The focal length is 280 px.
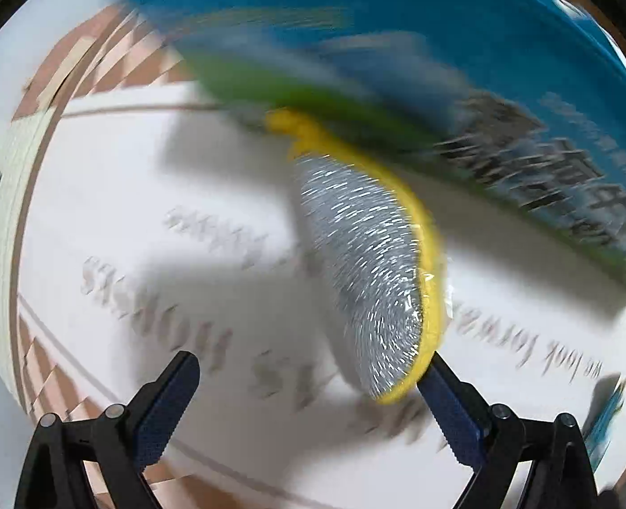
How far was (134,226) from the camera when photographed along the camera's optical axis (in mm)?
137

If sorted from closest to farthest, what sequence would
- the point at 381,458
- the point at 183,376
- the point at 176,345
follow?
1. the point at 183,376
2. the point at 381,458
3. the point at 176,345

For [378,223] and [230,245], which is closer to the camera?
[378,223]

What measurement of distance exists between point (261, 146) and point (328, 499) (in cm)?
19.3

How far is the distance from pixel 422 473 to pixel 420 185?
0.483 feet

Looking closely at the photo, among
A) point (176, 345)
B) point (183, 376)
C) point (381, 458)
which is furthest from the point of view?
point (176, 345)

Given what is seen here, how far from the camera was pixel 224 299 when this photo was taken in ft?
0.41

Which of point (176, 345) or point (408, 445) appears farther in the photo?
point (176, 345)

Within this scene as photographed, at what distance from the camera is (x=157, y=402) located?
0.07m

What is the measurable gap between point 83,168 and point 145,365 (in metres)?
0.16

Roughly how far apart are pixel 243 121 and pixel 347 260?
3.69 inches

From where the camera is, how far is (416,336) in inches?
3.52

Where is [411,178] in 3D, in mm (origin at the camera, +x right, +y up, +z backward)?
(46, 36, -120)

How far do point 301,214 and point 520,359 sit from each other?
131 mm

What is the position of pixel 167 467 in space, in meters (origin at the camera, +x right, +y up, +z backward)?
(-0.096, -0.138, -0.121)

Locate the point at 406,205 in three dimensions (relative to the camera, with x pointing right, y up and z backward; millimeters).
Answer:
(35, 19, -98)

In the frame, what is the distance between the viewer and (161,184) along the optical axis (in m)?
0.14

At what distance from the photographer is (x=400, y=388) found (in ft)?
0.29

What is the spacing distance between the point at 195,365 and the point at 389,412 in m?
0.09

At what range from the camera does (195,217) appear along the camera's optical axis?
0.13m

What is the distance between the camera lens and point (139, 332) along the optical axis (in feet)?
0.43

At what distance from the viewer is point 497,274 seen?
107 millimetres

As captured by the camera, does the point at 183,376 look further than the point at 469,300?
No
